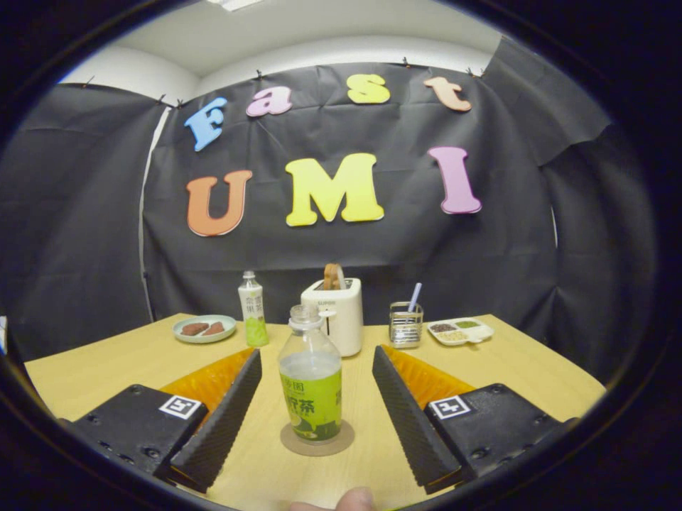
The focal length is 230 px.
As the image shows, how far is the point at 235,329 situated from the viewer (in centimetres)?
61.3

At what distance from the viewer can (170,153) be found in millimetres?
799

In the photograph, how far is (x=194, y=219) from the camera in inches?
30.23

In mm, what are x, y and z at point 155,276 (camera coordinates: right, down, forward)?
(-845, 106, 786)

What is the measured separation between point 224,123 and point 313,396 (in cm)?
115.3

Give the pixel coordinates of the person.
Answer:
(353,498)

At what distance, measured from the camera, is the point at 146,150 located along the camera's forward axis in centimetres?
75.5

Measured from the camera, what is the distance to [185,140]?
797 mm

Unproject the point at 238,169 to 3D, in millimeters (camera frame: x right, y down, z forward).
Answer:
(-384, -380, 754)

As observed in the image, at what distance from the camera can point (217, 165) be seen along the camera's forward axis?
2.516 ft

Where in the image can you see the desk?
(93,375)

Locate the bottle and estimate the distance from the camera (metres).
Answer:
(310, 380), 0.176 metres

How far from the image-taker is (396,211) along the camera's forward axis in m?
0.69

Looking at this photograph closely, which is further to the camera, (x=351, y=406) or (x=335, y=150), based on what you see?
(x=335, y=150)

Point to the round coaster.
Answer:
(318, 448)

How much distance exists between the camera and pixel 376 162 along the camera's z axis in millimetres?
697

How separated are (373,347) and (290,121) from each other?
93.2cm

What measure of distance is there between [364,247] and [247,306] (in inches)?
15.45

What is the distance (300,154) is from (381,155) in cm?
28.2

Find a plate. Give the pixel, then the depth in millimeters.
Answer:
[205, 328], 563 millimeters

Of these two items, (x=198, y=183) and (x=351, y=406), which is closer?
(x=351, y=406)

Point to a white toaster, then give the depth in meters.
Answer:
(337, 316), 0.444 meters

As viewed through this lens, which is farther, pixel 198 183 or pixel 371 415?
pixel 198 183
